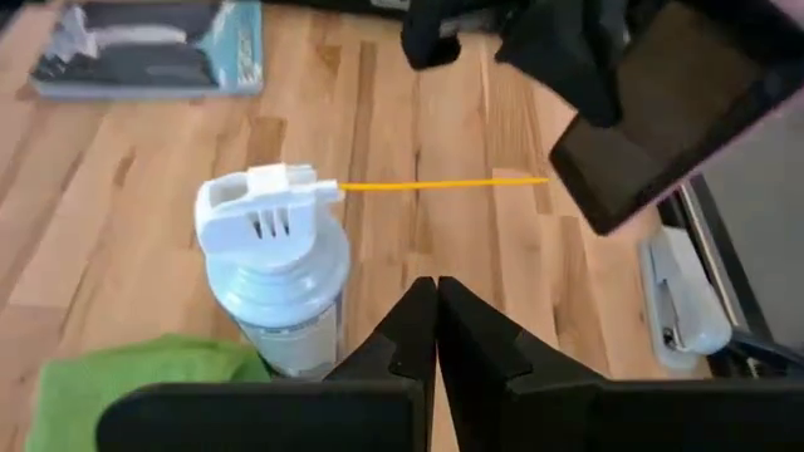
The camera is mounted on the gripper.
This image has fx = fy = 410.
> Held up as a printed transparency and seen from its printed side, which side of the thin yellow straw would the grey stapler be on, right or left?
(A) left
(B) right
B
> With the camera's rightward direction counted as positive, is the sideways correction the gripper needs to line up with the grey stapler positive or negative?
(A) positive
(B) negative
A
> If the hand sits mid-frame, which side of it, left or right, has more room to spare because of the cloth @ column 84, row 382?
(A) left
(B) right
B
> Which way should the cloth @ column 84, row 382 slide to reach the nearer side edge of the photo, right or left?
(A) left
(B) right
A
